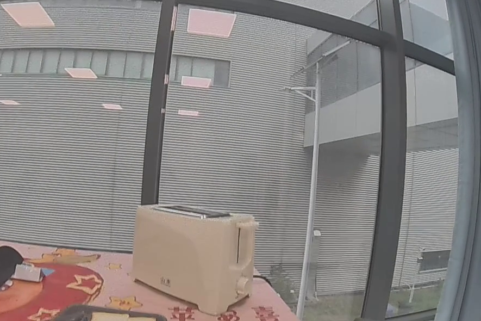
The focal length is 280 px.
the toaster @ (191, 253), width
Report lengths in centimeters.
Roughly 16.5 cm.
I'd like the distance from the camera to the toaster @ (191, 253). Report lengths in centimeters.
About 47.8 cm from the camera.
